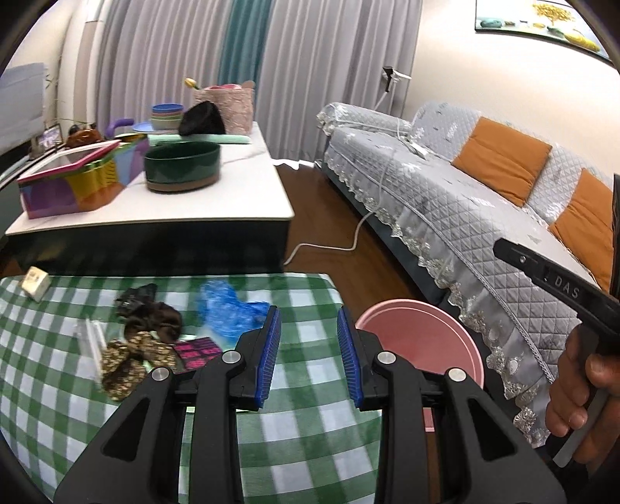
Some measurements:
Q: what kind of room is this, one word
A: living room
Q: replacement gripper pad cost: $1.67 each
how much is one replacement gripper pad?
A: $1.67
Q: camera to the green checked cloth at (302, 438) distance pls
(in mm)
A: About 179 mm.
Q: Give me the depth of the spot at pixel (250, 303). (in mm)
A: About 280 mm.
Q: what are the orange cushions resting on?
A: the grey quilted sofa
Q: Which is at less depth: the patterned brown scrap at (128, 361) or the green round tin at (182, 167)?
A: The patterned brown scrap.
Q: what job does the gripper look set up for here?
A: tidying up small items
